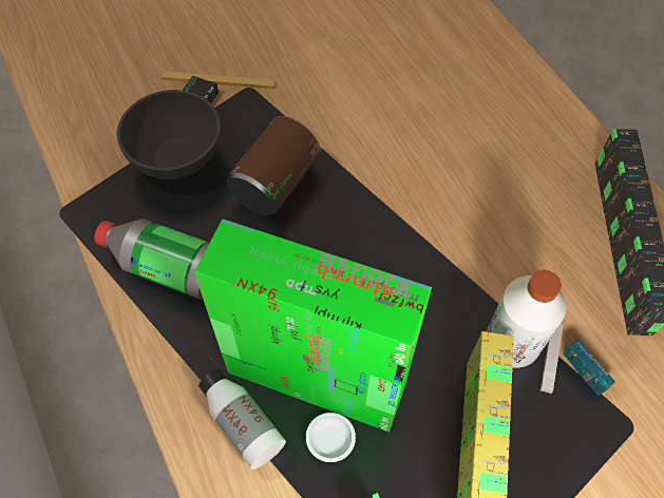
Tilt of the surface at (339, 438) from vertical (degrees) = 88
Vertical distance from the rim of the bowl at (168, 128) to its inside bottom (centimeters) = 5.3
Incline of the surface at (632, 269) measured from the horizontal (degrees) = 90
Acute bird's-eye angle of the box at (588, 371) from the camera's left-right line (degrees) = 57
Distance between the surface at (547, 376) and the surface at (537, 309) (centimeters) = 12.3
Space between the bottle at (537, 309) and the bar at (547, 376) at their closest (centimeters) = 0.6
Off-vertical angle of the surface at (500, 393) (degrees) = 90
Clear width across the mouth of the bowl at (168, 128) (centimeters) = 12.2
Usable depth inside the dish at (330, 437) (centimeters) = 1.1
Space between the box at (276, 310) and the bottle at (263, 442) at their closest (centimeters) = 0.7
